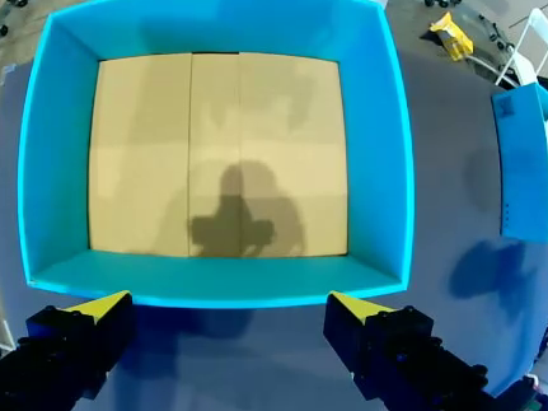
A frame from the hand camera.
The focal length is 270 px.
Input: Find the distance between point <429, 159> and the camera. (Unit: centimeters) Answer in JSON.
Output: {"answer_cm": 38.7}
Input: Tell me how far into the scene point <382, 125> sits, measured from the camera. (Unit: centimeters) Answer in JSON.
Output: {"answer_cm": 26.4}
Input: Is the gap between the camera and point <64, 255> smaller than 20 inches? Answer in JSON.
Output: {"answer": true}
